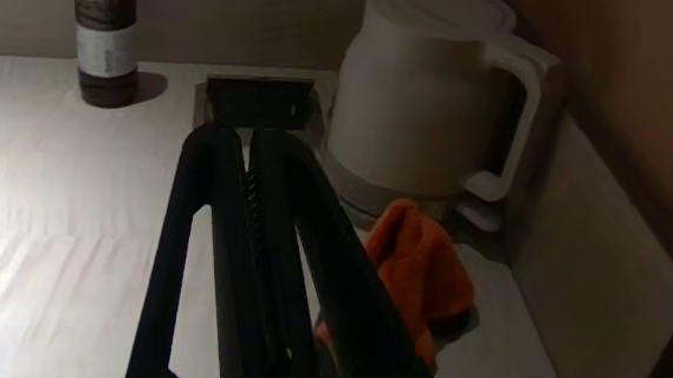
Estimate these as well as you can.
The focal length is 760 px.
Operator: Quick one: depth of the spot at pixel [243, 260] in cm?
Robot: Close to 10 cm.
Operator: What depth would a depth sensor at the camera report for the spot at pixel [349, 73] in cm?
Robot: The depth is 66 cm.
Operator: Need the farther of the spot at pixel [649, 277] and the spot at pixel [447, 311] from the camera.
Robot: I think the spot at pixel [447, 311].
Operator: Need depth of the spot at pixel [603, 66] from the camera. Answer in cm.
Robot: The spot at pixel [603, 66] sits about 58 cm away.
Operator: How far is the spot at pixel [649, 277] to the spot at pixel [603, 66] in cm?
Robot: That's roughly 17 cm.
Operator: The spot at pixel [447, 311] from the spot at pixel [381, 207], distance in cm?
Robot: Just about 12 cm.
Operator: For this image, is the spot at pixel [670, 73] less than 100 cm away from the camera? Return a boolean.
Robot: True
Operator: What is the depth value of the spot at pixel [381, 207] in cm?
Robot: The camera is 66 cm from the spot at pixel [381, 207].
